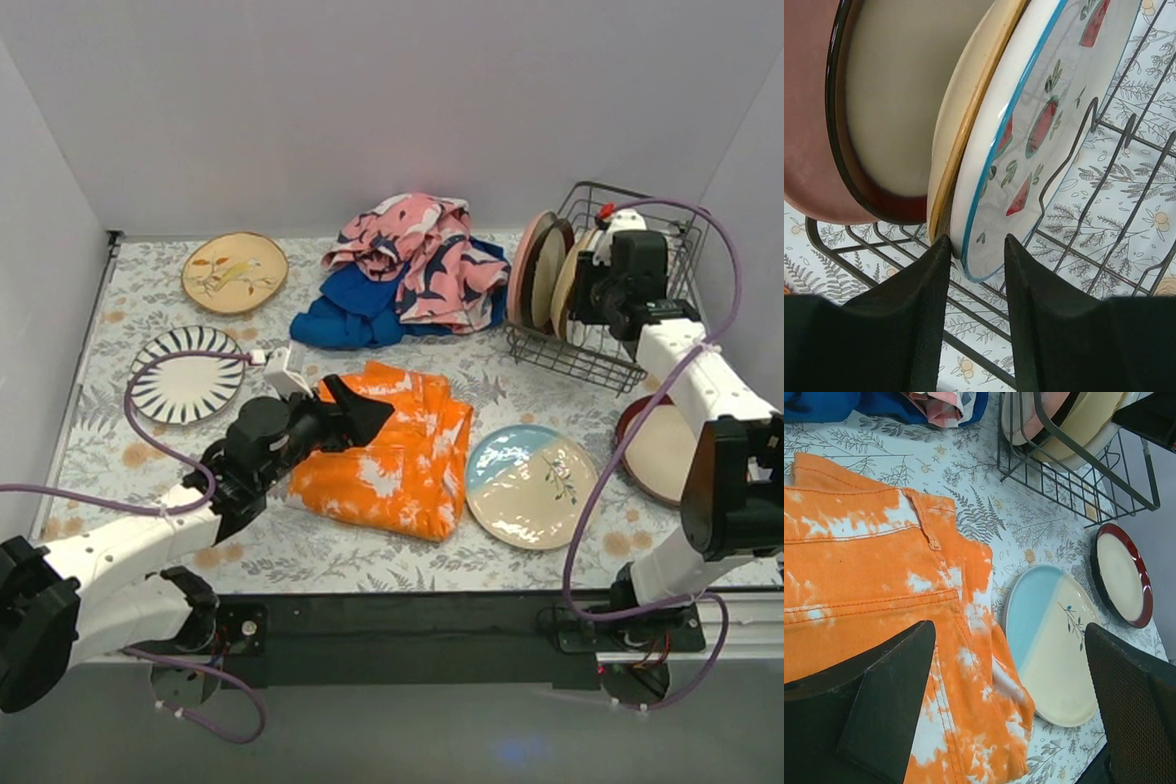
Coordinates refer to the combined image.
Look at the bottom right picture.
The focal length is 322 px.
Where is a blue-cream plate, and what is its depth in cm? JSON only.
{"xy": [1049, 637], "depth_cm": 40.9}
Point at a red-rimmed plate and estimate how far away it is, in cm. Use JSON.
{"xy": [1123, 576], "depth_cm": 61.1}
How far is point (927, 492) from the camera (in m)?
0.345
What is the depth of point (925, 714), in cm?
24.3
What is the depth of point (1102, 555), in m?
0.577
